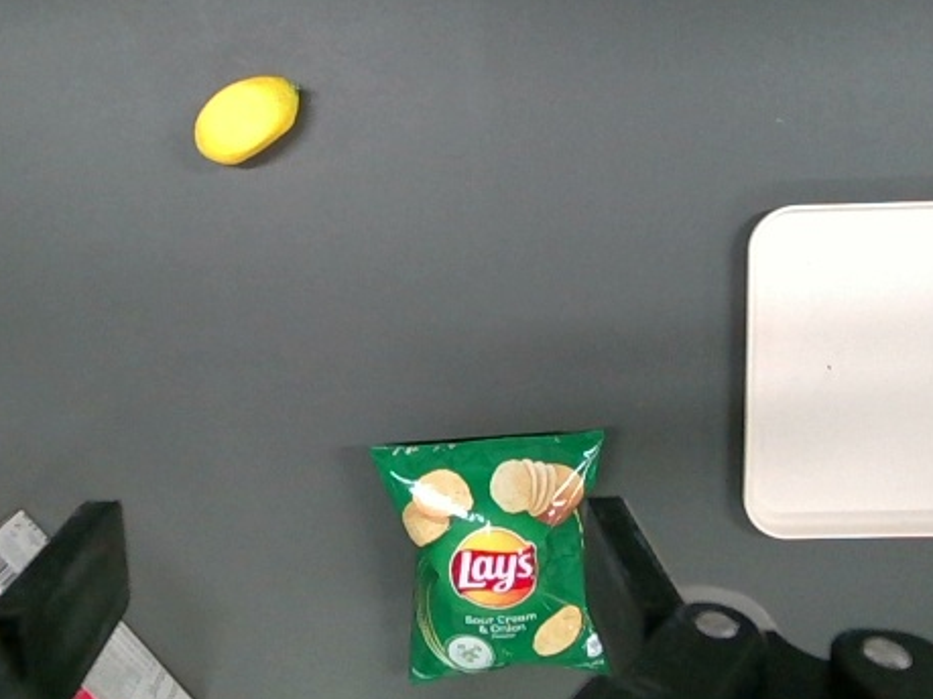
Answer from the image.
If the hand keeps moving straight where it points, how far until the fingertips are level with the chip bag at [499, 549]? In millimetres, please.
~355mm.
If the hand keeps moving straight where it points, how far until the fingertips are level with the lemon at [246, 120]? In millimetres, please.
~407mm.
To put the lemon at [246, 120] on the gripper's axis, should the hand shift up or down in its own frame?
Up.
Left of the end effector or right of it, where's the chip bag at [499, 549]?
Right.
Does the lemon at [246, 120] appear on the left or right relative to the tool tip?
Left.
